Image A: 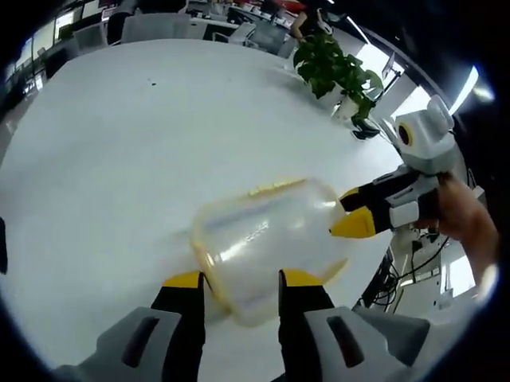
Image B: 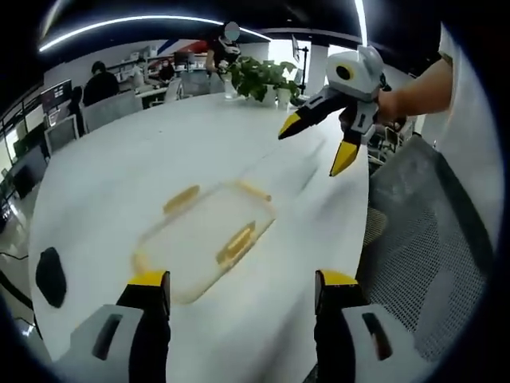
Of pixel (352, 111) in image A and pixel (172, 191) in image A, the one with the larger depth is pixel (352, 111) in image A.
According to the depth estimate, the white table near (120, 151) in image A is 7.4 inches from the camera.
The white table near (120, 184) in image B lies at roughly 10.0 inches from the camera.
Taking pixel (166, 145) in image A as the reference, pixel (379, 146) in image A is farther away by 18.7 inches.
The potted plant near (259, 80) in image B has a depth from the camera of 26.7 inches.
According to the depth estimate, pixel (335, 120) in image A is 21.7 inches from the camera.
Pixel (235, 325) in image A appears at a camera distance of 5.9 inches.
